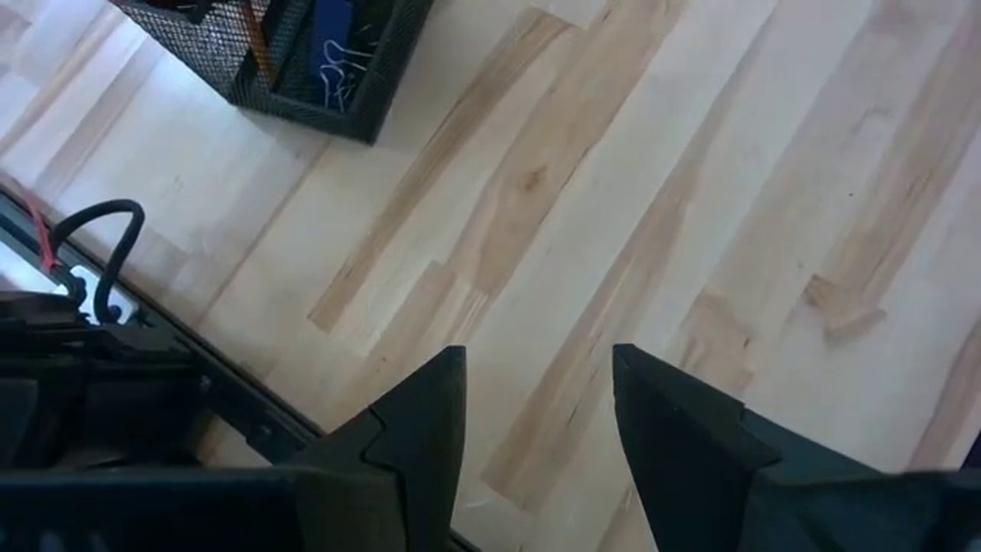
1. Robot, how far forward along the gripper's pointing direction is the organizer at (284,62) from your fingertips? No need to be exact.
Roughly 21 cm ahead of the tips.
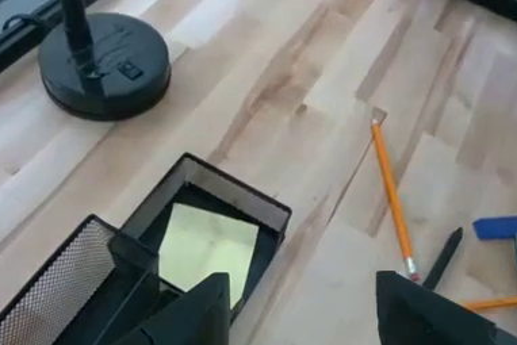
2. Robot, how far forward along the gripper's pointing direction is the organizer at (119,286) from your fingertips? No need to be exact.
Roughly 21 cm ahead of the tips.
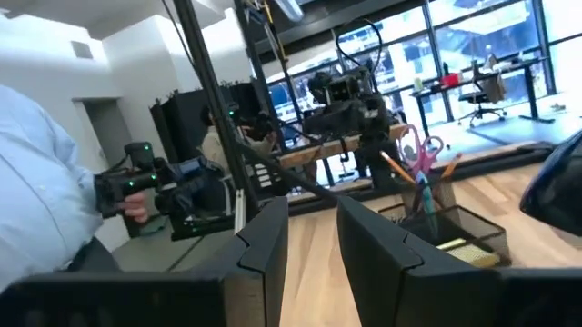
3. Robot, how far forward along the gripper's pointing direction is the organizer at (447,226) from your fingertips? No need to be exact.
Roughly 31 cm ahead of the tips.
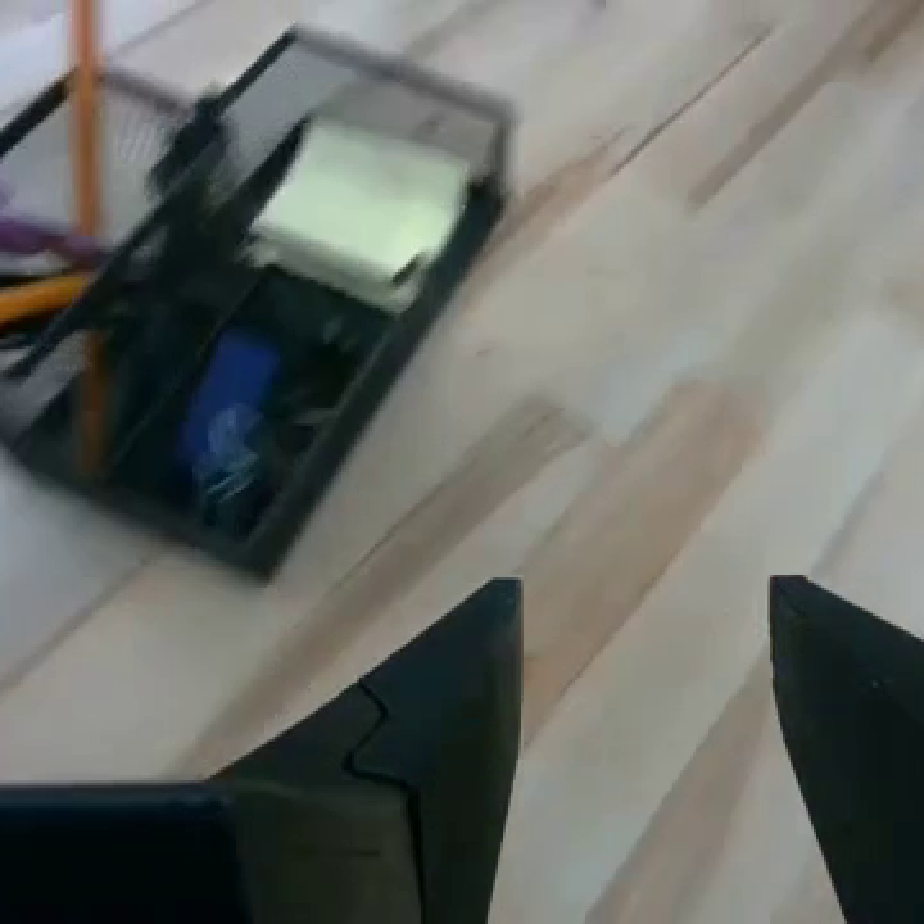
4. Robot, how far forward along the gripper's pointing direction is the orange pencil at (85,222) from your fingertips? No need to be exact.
Roughly 17 cm ahead of the tips.
